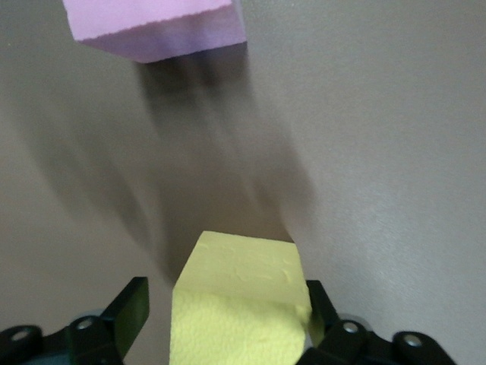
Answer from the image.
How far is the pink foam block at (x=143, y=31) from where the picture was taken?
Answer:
10.7 cm
